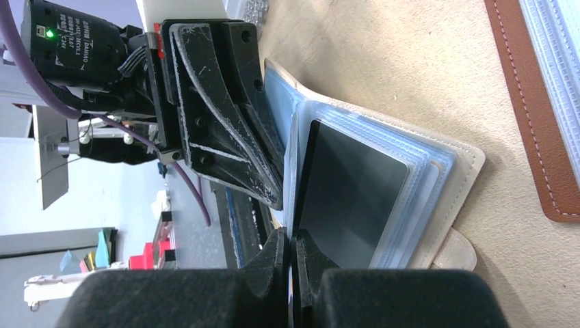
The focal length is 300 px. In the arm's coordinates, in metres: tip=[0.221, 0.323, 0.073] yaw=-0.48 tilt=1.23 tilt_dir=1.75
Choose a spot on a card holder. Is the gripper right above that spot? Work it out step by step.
Card holder: pixel (407, 247)
Spot straight below the gripper: (357, 234)
Gap right in the picture ≈ 0.026 m
Gap up in the picture ≈ -0.004 m
Picture right, in the arm's axes = (cos(yaw), sin(yaw)) = (cos(-0.48), sin(-0.48)) = (0.887, -0.462)
Picture up, in the arm's axes = (-sin(yaw), cos(yaw)) = (0.462, 0.887)
Move = gap right × picture right + gap up × picture up = 0.026 × (0.887, -0.462) + (-0.004) × (0.462, 0.887) = (0.021, -0.016) m
New position = tip + move = (0.221, 0.323) + (0.021, -0.016) = (0.242, 0.307) m
Length of the move = √(0.021² + (-0.016)²) = 0.026 m
Lined up (within 0.02 m)? 0.026 ≥ 0.02, so no
